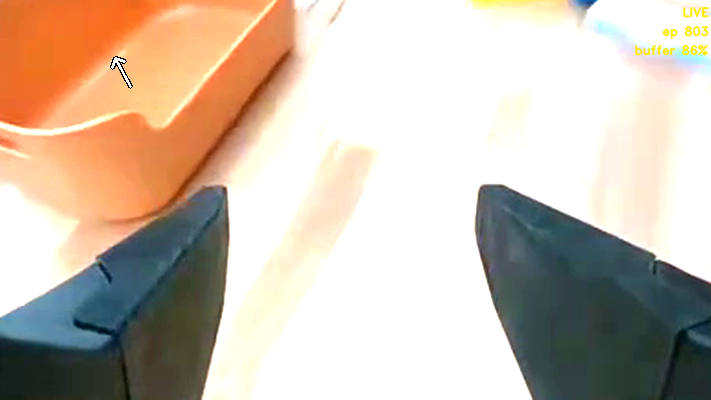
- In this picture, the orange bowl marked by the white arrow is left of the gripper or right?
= left
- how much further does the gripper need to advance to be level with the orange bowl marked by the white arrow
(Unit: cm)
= 29.7
